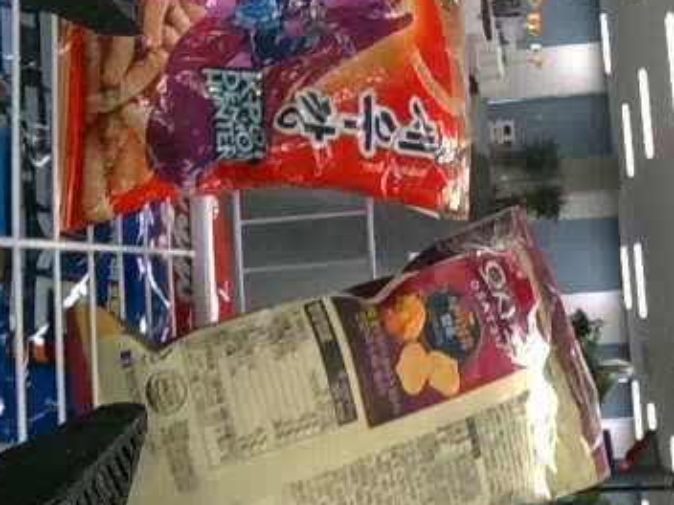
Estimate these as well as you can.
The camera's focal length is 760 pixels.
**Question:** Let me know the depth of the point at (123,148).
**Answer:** 12.8 in, roughly.

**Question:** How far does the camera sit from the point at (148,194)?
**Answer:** I'd say 13.4 in.

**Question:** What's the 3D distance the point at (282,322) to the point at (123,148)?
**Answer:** I get 3.9 in.

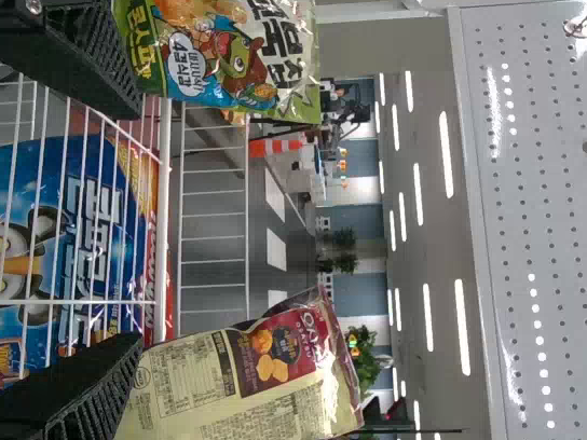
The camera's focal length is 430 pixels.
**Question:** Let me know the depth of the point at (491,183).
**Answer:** 17.5 in, roughly.

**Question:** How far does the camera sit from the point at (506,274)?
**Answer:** I'd say 16.8 in.

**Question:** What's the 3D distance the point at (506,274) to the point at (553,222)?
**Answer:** I get 2.9 in.

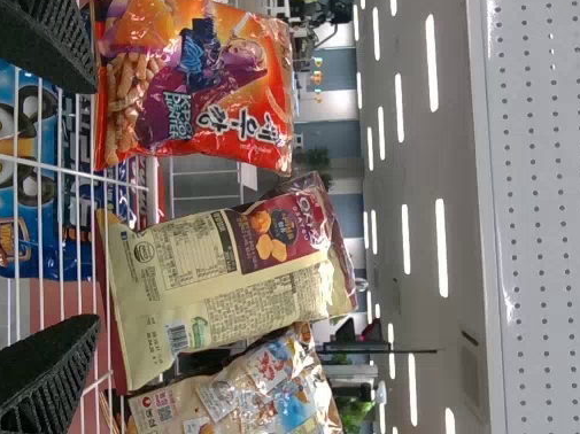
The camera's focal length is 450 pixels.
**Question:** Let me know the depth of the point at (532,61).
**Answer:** 17.9 in, roughly.

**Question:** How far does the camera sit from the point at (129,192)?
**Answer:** I'd say 17.8 in.

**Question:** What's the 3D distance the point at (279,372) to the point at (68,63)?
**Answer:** I get 14.1 in.

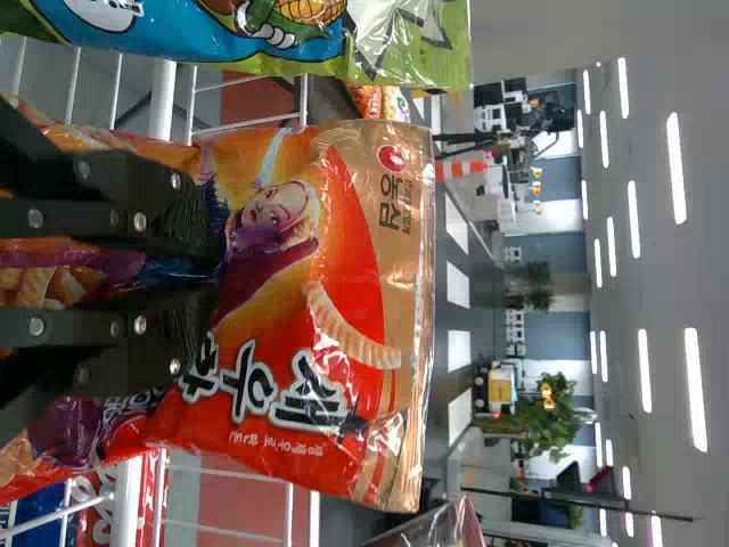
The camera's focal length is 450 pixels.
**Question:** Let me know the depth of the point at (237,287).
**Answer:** 5.7 in, roughly.

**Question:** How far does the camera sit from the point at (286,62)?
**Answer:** I'd say 7.7 in.

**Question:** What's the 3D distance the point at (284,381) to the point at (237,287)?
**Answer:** I get 1.4 in.

